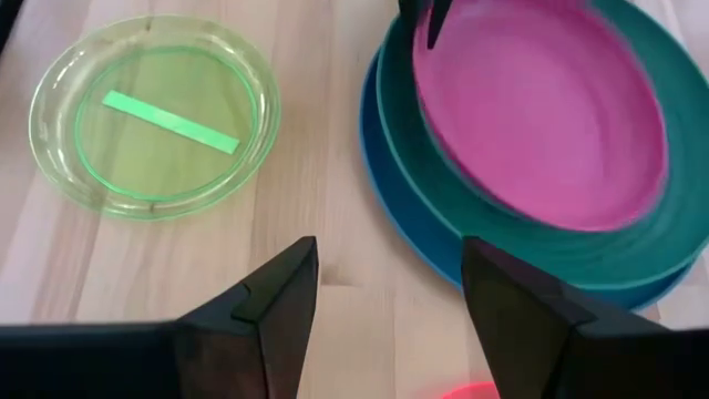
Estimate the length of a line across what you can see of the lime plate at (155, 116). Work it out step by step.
Real size ≈ 16.7 cm
Edge pixels: (30, 117), (279, 117)
Apparent size = 279 − 30 = 249 px
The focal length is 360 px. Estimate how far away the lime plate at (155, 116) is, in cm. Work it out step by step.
Distance = focal length × real size / apparent size = 360 × 16.7 / 249 = 24.1 cm
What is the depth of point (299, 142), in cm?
25.6
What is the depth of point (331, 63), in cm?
28.0
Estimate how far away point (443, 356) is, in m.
0.22
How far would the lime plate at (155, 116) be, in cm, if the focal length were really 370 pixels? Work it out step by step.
Distance = focal length × real size / apparent size = 370 × 16.7 / 249 = 24.8 cm
